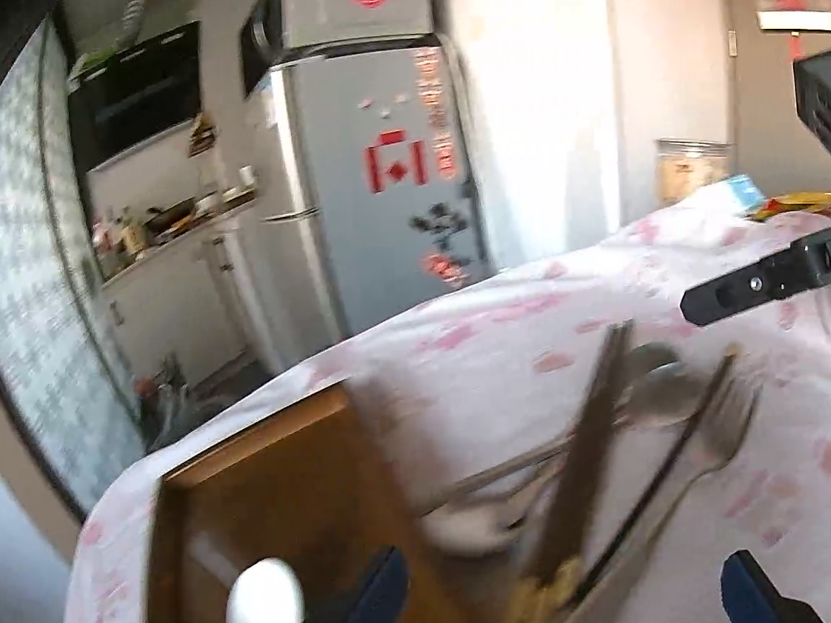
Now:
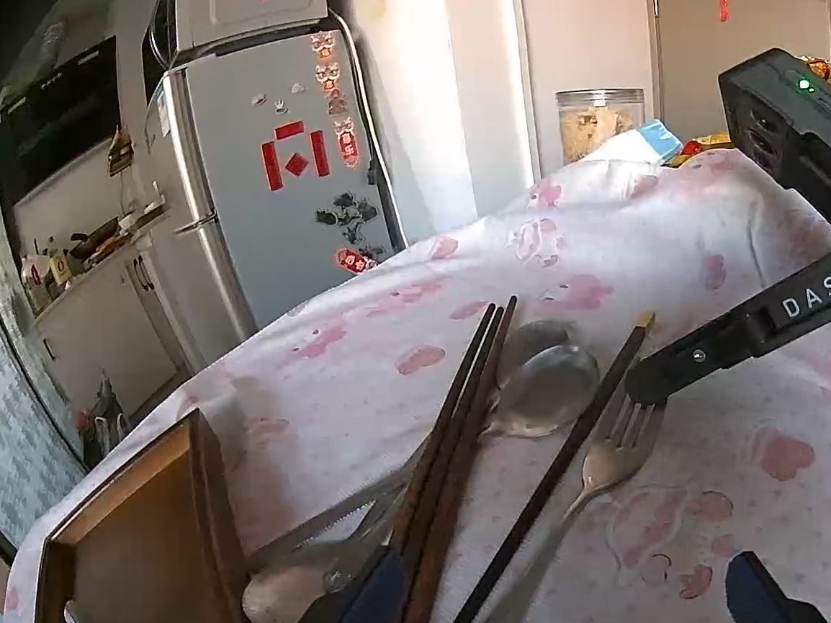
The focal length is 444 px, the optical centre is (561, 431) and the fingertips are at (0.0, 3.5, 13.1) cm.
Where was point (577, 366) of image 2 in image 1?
[689, 380]
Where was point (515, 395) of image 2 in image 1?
[642, 396]
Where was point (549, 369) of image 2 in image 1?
[669, 380]
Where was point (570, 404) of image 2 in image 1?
[685, 406]
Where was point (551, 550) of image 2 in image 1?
[672, 506]
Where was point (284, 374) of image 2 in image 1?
[422, 360]
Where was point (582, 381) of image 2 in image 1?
[691, 391]
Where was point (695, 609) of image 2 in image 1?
[775, 553]
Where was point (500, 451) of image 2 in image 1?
[631, 437]
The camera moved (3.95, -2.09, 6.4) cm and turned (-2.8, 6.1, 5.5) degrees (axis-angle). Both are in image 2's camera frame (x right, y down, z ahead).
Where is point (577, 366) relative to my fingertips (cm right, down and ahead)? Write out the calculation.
Same point in image 1: (689, 380)
Lens distortion: too large to triangulate
Depth by eye ≈ 20.6 cm
Right of the camera = (x − centre x) × depth / focal length = (577 − 561) × 20.6 / 444 = 0.7 cm
Down from the camera = (y − centre y) × depth / focal length = (366 − 431) × 20.6 / 444 = -3.0 cm
From the fingertips = (right, down, depth) − fingertips = (0.7, -3.0, 20.6) − (0.0, 3.5, 13.1) = (0.7, -6.5, 7.5) cm
Between the fingers? no
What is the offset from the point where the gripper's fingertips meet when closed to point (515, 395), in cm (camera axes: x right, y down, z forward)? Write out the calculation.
Same point in image 1: (642, 396)
Lens distortion: small
Corrected for the turn = (642, 396) rotated by (2.8, -6.1, -5.5) degrees = (590, 369)
Parallax in x = 590 − 515 = 75 px
Pixels from centre = 590 − 561 = 29 px
Depth = (focal length × move right − pixels from centre × move ahead) / parallax = (444 × 3.95 − 29 × 6.4) / 75 = (1753.8 − 185.6) / 75 = 1568.2 / 75 = 20.9 cm
Right of the camera = (x − centre x) × depth / focal length = (515 − 561) × 20.9 / 444 = -2.2 cm
Down from the camera = (y − centre y) × depth / focal length = (395 − 431) × 20.9 / 444 = -1.7 cm
From the fingertips = (right, down, depth) − fingertips = (-2.2, -1.7, 20.9) − (0.0, 3.5, 13.1) = (-2.2, -5.2, 7.8) cm
Between the fingers? no
